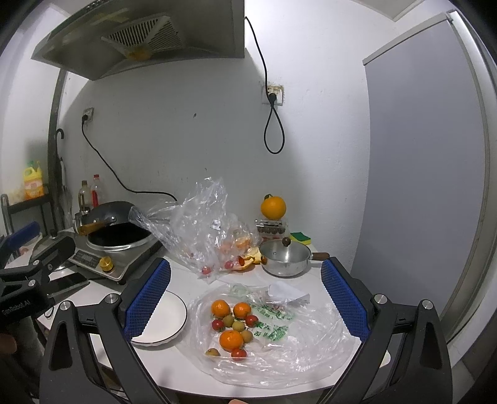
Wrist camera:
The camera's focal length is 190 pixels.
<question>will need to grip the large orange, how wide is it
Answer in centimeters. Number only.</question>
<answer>9.7</answer>
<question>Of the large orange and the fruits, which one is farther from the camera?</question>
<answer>large orange</answer>
